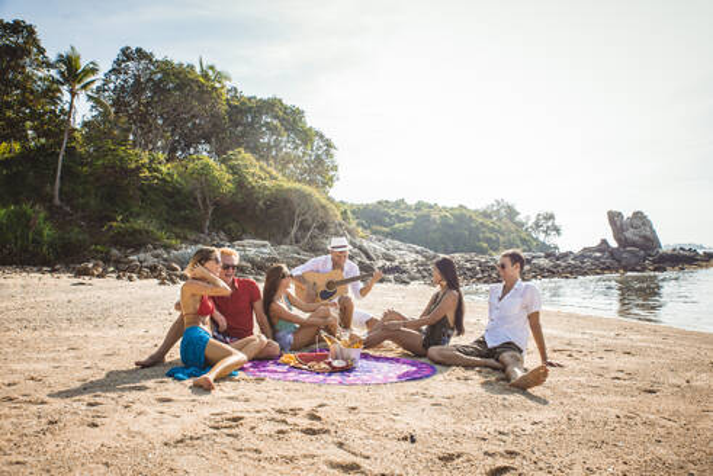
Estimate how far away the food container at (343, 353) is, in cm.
483.2
